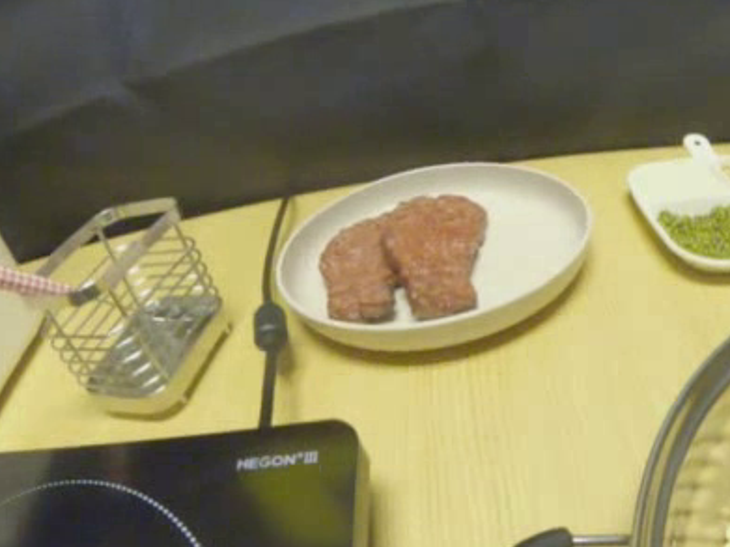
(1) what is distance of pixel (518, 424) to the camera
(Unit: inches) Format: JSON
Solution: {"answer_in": 10.3}
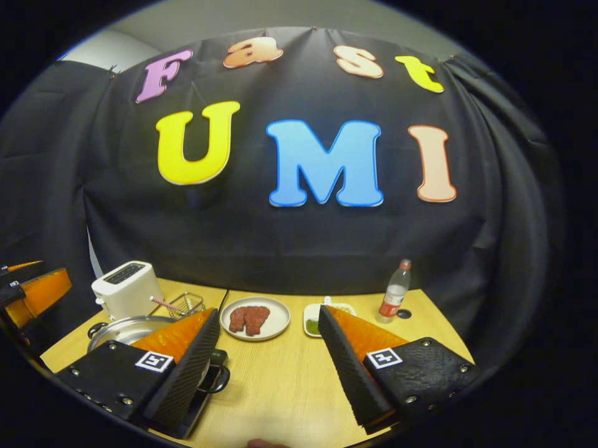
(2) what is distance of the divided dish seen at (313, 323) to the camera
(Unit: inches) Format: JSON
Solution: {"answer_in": 20.3}
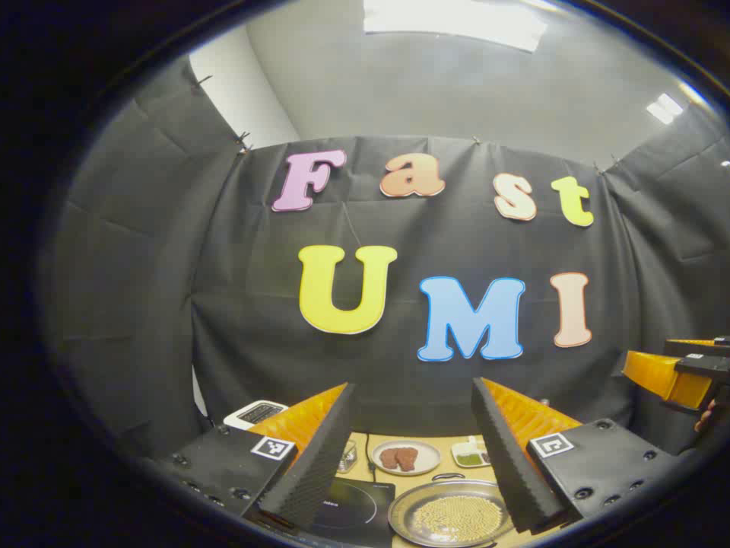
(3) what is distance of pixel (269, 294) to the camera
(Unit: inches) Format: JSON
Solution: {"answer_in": 34.7}
